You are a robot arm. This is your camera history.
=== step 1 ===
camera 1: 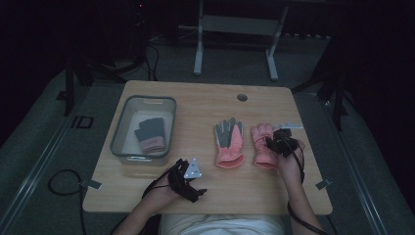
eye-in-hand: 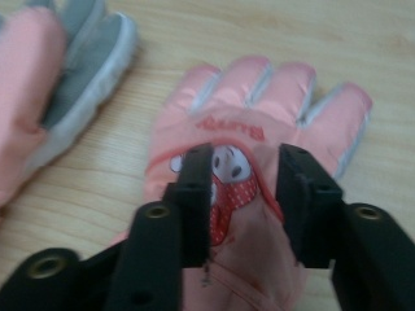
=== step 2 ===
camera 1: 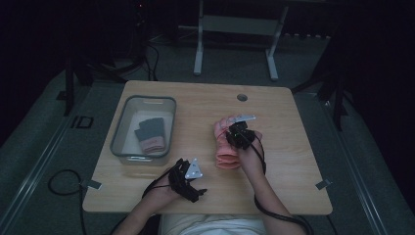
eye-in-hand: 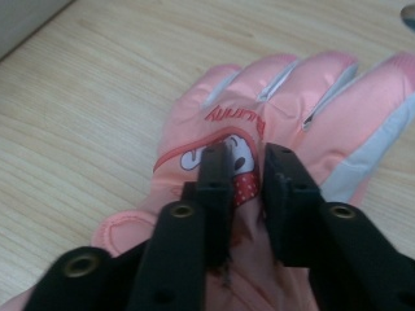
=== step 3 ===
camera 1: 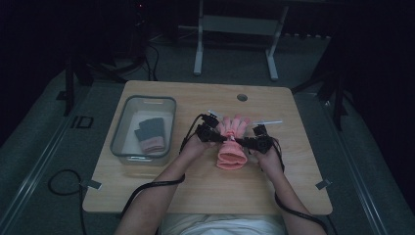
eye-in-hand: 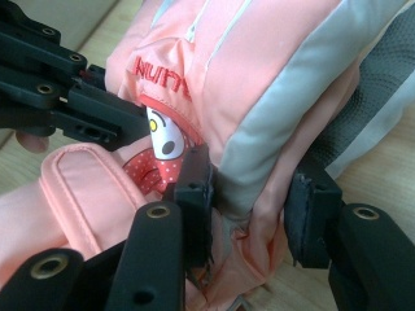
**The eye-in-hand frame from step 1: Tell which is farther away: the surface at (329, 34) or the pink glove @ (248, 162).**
The surface at (329, 34)

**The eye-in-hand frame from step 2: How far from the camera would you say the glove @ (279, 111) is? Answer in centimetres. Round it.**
13 centimetres

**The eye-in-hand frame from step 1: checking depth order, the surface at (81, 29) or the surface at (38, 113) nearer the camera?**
The surface at (38, 113)

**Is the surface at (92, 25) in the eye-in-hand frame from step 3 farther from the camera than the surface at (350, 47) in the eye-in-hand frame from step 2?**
Yes

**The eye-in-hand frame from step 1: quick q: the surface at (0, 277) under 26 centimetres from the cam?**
Yes

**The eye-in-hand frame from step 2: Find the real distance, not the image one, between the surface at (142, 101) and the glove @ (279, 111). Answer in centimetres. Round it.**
12 centimetres

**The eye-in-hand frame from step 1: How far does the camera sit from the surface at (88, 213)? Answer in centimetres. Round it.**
16 centimetres

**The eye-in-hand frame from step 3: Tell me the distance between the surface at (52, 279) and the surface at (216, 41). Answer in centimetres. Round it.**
7 centimetres

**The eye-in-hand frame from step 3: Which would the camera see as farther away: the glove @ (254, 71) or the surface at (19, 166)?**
The surface at (19, 166)

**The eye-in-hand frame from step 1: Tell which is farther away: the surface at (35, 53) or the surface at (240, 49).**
The surface at (240, 49)

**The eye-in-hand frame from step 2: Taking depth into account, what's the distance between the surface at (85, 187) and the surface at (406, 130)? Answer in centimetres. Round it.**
23 centimetres

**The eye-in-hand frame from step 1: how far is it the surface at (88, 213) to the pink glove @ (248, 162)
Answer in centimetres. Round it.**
10 centimetres

